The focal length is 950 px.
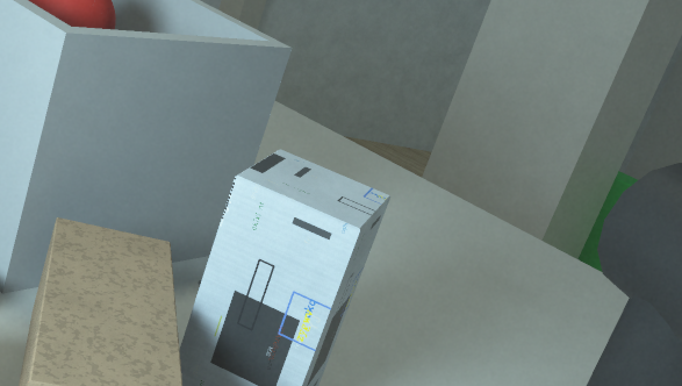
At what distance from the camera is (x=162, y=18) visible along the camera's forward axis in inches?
29.28

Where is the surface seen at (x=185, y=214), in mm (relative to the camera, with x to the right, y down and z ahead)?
(-112, 15, 679)

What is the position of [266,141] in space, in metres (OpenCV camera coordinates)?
(-0.081, -0.056, 1.033)

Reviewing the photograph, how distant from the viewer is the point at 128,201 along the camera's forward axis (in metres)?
0.627

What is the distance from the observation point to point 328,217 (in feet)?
1.624

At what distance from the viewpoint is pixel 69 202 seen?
1.923 ft

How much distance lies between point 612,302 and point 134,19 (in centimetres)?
52.1

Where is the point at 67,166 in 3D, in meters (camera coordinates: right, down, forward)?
(-0.166, -0.016, 0.571)

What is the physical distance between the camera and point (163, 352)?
1.500 ft

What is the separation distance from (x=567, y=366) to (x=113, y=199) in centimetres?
38.1

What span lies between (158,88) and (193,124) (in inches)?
1.92

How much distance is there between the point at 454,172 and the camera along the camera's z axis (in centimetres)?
210.5

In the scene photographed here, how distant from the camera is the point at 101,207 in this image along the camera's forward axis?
61.0 centimetres

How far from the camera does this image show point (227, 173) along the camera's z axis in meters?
0.694

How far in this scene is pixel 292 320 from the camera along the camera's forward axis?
51.5cm
